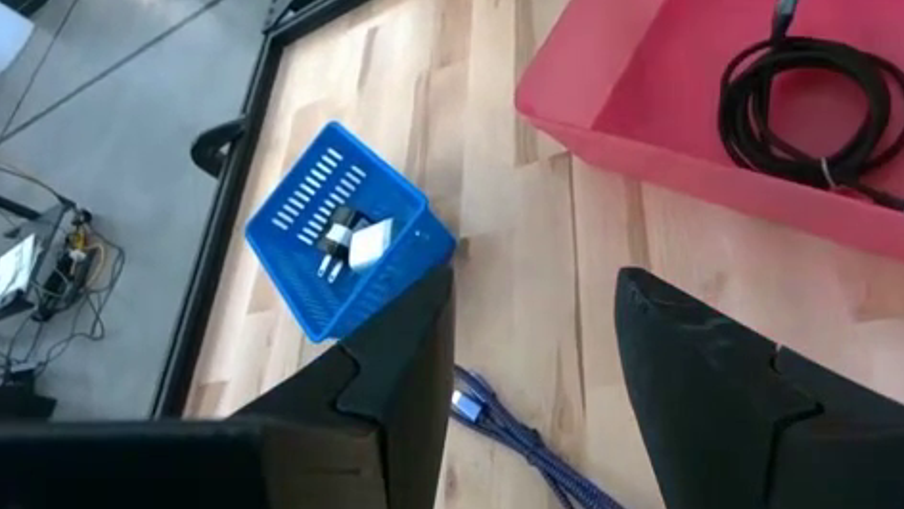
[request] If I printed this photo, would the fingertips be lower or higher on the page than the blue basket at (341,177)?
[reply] In the photo, the fingertips appear lower than the blue basket at (341,177).
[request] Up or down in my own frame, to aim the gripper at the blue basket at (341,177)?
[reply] The gripper should go down.
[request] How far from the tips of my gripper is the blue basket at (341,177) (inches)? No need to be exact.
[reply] I'd put it at 16in.
